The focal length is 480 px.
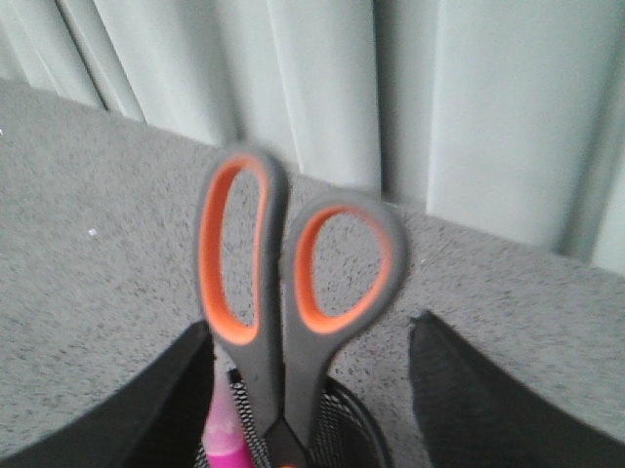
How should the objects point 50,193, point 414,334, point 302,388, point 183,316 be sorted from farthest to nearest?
1. point 50,193
2. point 183,316
3. point 302,388
4. point 414,334

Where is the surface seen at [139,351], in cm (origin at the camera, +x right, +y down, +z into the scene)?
(-11.2, 8.1, 30.4)

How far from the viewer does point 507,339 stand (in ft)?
0.92

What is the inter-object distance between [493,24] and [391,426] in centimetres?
22.2

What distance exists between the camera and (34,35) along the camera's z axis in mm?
501

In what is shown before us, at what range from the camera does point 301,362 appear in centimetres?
13.7

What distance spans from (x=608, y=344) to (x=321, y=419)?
0.614 ft

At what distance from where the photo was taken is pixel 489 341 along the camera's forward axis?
0.28 metres

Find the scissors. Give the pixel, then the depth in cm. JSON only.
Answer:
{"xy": [292, 292], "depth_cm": 14.1}

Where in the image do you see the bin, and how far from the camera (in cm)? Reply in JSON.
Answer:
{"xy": [348, 433], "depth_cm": 17.2}

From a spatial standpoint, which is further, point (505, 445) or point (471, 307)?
point (471, 307)

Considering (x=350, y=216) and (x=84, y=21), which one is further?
(x=84, y=21)

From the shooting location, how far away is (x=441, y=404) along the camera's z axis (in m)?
0.09

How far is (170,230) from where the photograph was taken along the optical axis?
38.3 cm

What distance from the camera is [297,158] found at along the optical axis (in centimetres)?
42.3

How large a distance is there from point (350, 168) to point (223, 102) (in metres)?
0.15

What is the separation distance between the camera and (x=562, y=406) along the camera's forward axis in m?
0.25

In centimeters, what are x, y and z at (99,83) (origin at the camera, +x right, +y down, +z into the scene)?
(-23.8, -15.4, 52.9)

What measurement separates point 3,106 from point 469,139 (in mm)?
542

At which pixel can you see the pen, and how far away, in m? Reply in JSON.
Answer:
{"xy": [224, 443], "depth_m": 0.169}
